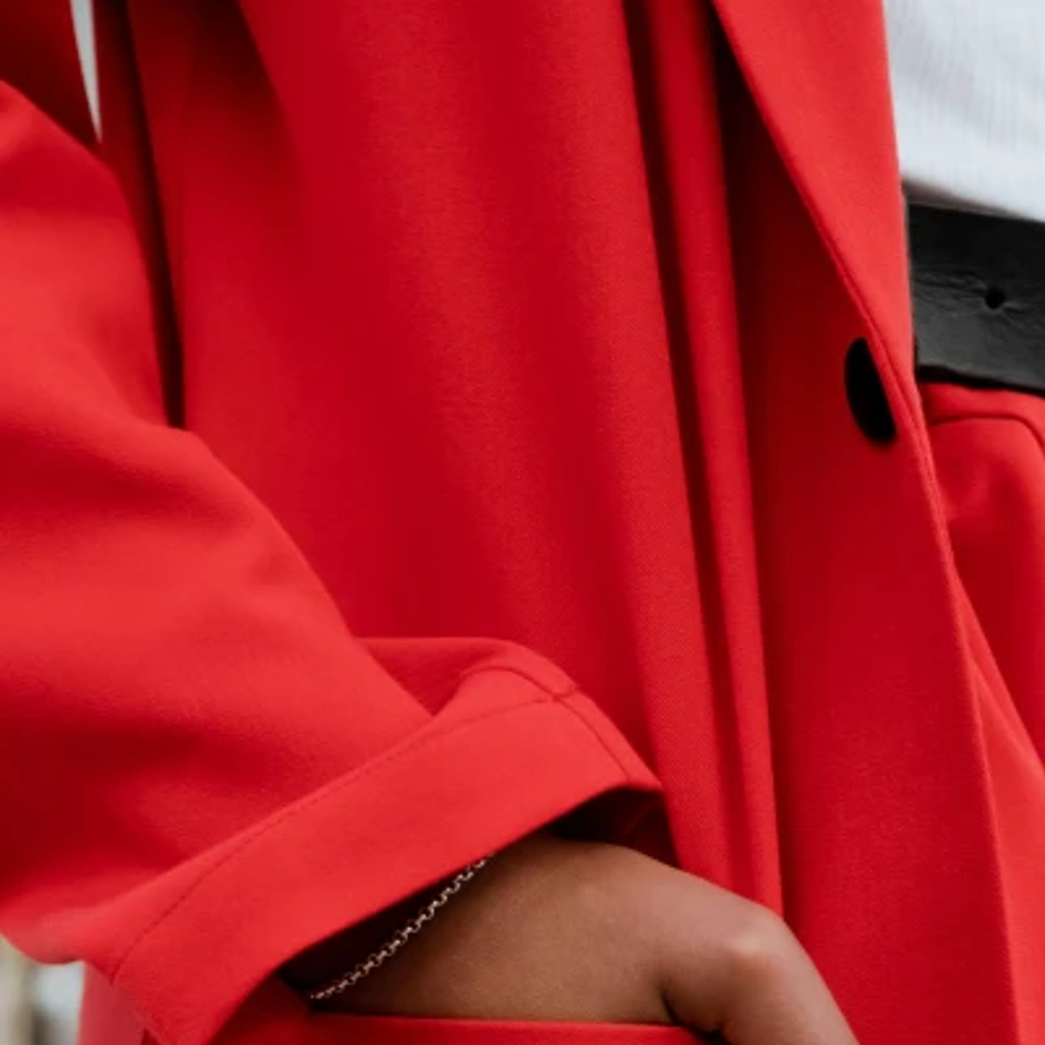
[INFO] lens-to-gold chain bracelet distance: 718 mm
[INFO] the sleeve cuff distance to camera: 696 mm
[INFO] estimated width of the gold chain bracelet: 4 mm
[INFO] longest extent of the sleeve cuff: 129 mm
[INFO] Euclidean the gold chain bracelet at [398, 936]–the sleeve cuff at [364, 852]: 30 mm
